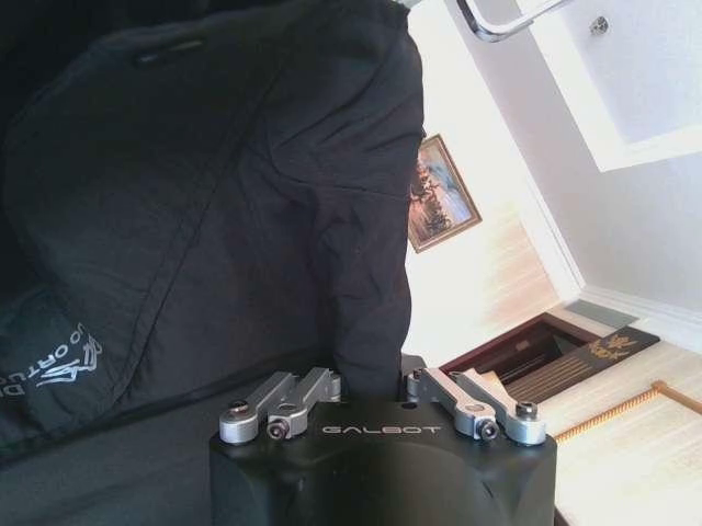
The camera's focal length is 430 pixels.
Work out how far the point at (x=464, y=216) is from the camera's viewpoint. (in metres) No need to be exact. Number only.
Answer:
3.6
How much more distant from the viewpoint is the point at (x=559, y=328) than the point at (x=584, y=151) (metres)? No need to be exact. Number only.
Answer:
0.6
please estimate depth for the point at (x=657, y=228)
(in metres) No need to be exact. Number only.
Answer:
2.4
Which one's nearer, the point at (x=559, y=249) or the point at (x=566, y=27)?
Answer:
point at (x=566, y=27)
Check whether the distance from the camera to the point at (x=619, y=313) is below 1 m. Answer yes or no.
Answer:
No.
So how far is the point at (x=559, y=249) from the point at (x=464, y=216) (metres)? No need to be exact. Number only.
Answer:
0.9
